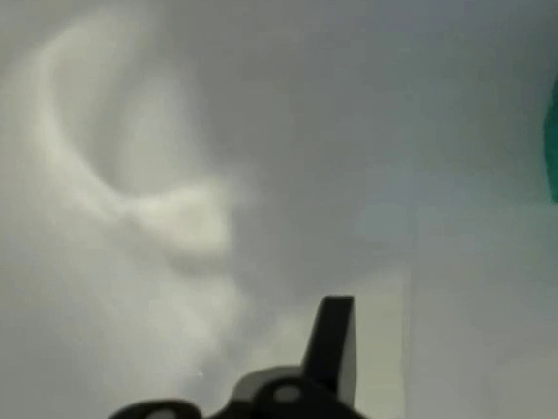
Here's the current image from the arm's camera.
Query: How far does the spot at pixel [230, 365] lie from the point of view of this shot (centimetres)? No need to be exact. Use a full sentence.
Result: The scene depth at the spot at pixel [230, 365] is 26 centimeters.
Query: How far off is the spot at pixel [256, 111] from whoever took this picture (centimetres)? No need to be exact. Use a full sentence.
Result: The distance between the lens and the spot at pixel [256, 111] is 22 centimeters.
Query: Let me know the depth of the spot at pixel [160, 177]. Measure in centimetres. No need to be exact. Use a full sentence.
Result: From the viewpoint of this photo, the spot at pixel [160, 177] is 23 centimeters away.
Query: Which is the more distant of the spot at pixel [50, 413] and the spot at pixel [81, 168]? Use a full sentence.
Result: Comparing how far the spot at pixel [50, 413] and the spot at pixel [81, 168] are from the camera, the farther is the spot at pixel [50, 413].
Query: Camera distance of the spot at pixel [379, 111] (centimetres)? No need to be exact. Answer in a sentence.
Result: The distance from the camera to the spot at pixel [379, 111] comes out to 21 centimeters.
